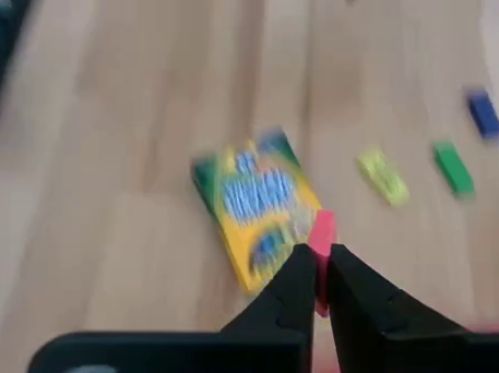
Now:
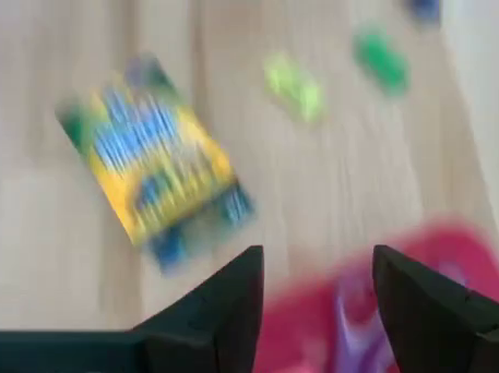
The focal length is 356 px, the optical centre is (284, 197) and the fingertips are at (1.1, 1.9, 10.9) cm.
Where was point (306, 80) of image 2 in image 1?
[393, 171]
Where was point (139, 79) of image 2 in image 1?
[270, 149]
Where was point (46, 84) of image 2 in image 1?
[169, 125]
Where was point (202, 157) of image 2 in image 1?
[314, 224]
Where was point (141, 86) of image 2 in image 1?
[270, 155]
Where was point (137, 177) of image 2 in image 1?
[256, 231]
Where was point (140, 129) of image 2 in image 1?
[263, 190]
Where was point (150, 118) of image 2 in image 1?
[273, 182]
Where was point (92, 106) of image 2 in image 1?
[225, 162]
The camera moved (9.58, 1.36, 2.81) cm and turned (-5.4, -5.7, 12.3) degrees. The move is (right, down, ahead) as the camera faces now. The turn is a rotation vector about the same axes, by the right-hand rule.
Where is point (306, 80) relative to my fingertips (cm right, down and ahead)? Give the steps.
Same point in image 1: (393, 171)
Lens distortion: small
With the camera's turn undone = (393, 171) rotated by (5.4, 5.7, -12.3) degrees = (423, 108)
Parallax in x = 423 − 306 = 117 px
Pixels from centre = 423 − 284 = 139 px
Depth = (focal length × move right − pixels from centre × move ahead) ÷ parallax = (356 × 9.58 − 139 × 2.81) ÷ 117 = (3410.48 − 390.59) ÷ 117 = 3019.89 ÷ 117 = 25.8 cm
Right of the camera = (x − centre x) × depth ÷ focal length = (306 − 284) × 25.8 ÷ 356 = 1.6 cm
Down from the camera = (y − centre y) × depth ÷ focal length = (80 − 197) × 25.8 ÷ 356 = -8.5 cm
From the fingertips = (right, down, depth) − fingertips = (1.6, -8.5, 25.8) − (1.1, 1.9, 10.9) = (0.5, -10.4, 14.9) cm
Between the fingers? no
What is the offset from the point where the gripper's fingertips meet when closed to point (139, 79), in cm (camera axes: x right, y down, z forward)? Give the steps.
Same point in image 1: (270, 149)
Lens distortion: small
With the camera's turn undone = (270, 149) rotated by (5.4, 5.7, -12.3) degrees = (292, 115)
Parallax in x = 292 − 139 = 153 px
Pixels from centre = 292 − 284 = 8 px
Depth = (focal length × move right − pixels from centre × move ahead) ÷ parallax = (356 × 9.58 − 8 × 2.81) ÷ 153 = (3410.48 − 22.48) ÷ 153 = 3388 ÷ 153 = 22.1 cm
Right of the camera ≈ -9.1 cm
Down from the camera ≈ -7.5 cm
From the fingertips = (right, down, depth) − fingertips = (-9.1, -7.5, 22.1) − (1.1, 1.9, 10.9) = (-10.2, -9.4, 11.2) cm
Between the fingers? no
